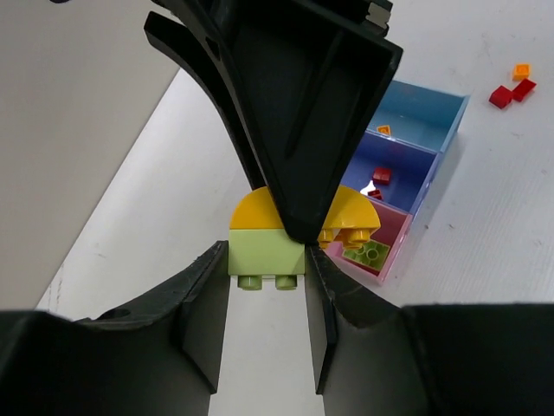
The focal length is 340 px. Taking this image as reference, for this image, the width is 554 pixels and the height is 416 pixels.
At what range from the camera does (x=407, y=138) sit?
0.44 meters

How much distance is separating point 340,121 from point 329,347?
0.296 feet

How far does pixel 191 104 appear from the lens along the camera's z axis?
0.58 m

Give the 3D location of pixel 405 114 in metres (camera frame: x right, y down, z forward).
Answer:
(0.169, -0.131, 0.451)

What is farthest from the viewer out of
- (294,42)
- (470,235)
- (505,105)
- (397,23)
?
(397,23)

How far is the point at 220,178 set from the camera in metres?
0.52

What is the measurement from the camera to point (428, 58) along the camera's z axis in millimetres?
473

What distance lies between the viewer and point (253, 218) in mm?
145

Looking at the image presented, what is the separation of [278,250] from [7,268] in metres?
0.53

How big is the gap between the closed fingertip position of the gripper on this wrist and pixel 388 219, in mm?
272

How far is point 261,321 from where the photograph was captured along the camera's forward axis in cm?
43.1

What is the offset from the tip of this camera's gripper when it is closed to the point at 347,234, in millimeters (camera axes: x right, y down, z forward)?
(37, -6, 4)

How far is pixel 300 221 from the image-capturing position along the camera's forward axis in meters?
0.14

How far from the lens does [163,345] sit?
6.4 cm

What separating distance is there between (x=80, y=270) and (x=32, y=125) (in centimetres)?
23.2

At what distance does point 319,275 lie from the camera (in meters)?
0.10

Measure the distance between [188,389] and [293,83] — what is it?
10.8 centimetres

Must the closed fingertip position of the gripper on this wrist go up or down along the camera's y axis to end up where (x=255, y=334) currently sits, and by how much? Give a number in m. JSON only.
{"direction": "down", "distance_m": 0.138}

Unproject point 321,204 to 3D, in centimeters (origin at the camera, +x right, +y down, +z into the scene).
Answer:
(1.7, -0.4, 13.9)

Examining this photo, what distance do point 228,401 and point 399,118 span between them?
1.398 ft

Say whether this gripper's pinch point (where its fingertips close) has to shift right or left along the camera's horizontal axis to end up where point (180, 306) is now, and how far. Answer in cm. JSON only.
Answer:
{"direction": "left", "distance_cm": 1.8}

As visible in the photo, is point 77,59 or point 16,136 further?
point 77,59

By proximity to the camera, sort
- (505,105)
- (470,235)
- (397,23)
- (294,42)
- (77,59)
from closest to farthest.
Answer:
(294,42) → (470,235) → (505,105) → (77,59) → (397,23)

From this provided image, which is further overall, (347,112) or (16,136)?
(16,136)

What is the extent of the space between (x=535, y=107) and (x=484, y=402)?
1.656 feet

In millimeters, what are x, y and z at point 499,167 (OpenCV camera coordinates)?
(263, -54, 402)
